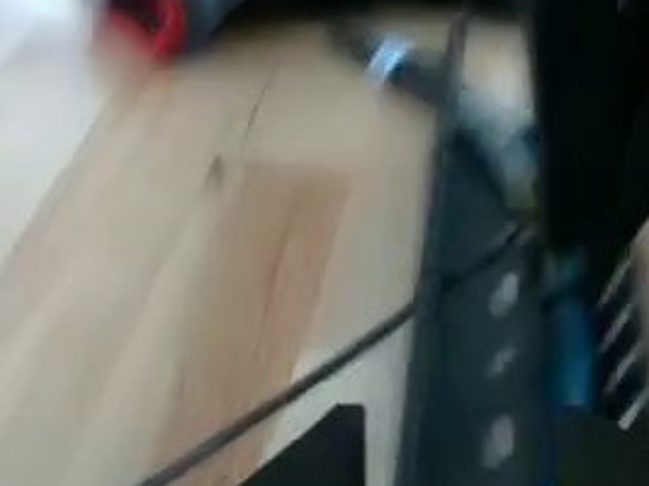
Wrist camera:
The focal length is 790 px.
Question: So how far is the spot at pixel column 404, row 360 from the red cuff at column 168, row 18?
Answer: 6.5 inches

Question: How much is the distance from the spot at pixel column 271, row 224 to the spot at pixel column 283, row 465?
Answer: 7.0 inches

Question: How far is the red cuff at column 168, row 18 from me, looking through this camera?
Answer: 12.0 inches

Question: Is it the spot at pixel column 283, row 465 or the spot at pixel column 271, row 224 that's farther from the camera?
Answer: the spot at pixel column 271, row 224

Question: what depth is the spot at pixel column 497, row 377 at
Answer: 8.3 inches

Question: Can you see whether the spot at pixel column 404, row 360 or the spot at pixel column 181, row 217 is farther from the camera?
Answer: the spot at pixel column 181, row 217

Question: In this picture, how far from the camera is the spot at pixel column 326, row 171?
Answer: 10.8 inches

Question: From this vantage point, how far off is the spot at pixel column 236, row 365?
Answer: 8.6 inches

